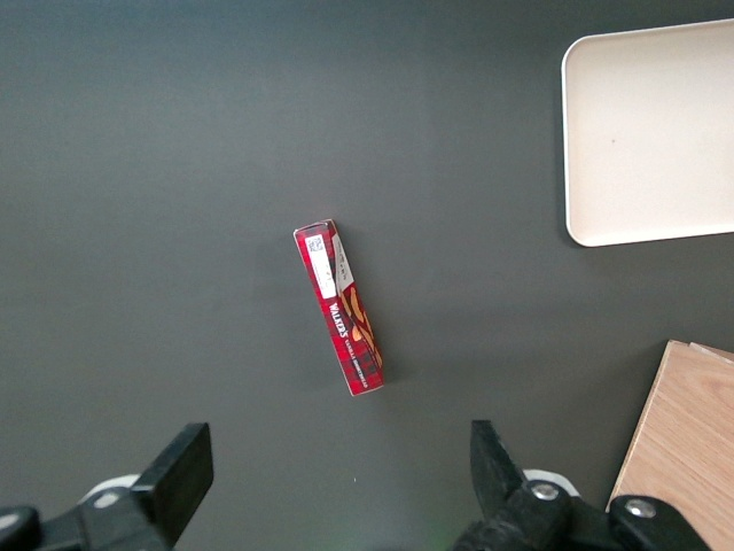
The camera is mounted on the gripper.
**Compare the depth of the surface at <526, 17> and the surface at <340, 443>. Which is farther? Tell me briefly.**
The surface at <340, 443>, by depth.

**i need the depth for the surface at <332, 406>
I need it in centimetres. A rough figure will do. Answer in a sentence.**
I'd say 65 cm.

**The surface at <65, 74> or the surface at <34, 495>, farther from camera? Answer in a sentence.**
The more distant is the surface at <34, 495>.

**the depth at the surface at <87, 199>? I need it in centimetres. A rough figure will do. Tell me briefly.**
Roughly 60 cm.

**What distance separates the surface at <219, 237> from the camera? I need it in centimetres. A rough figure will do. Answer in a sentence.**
It's about 61 cm away.

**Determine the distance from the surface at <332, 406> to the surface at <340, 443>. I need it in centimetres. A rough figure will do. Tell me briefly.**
6 cm

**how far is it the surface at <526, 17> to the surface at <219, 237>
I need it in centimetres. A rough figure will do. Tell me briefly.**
Somewhere around 49 cm.

